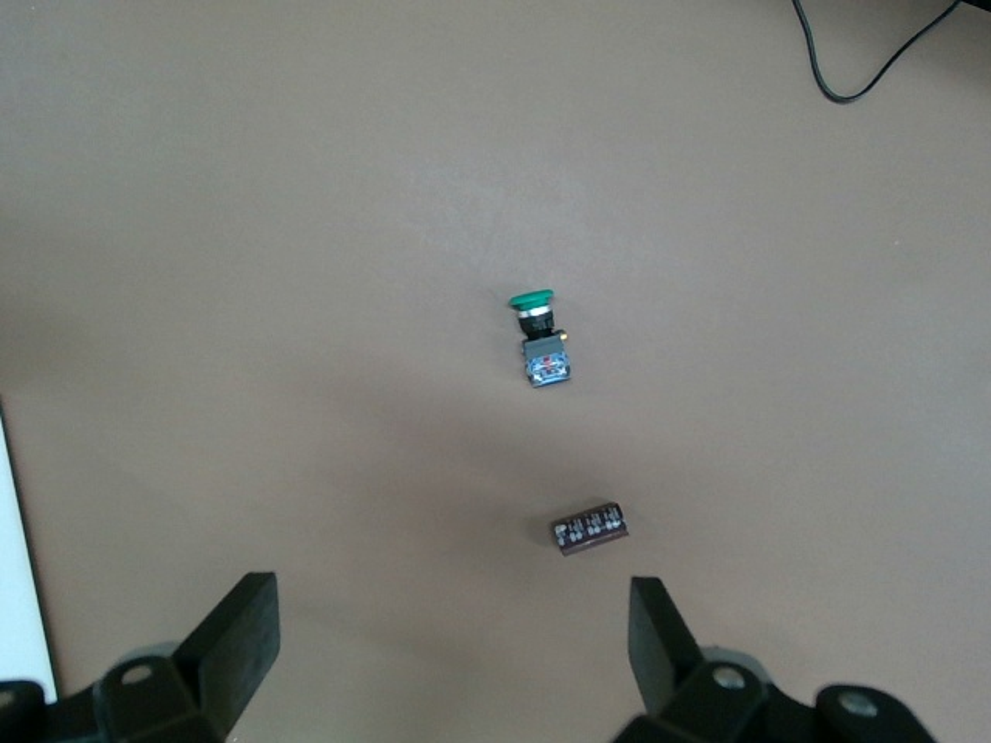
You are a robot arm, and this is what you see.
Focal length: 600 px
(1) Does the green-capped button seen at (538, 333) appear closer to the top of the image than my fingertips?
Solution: yes
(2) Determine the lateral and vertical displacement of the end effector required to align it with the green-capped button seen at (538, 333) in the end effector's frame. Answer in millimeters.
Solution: right by 47 millimeters, then up by 54 millimeters
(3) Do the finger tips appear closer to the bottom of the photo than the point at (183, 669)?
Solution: no
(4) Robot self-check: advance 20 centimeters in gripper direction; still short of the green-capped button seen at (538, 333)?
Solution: yes
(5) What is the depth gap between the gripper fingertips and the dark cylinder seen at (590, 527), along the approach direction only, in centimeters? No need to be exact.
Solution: 35 centimeters
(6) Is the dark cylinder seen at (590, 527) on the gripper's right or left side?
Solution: right
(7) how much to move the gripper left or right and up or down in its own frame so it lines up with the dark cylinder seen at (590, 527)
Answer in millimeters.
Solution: right by 94 millimeters, then down by 115 millimeters
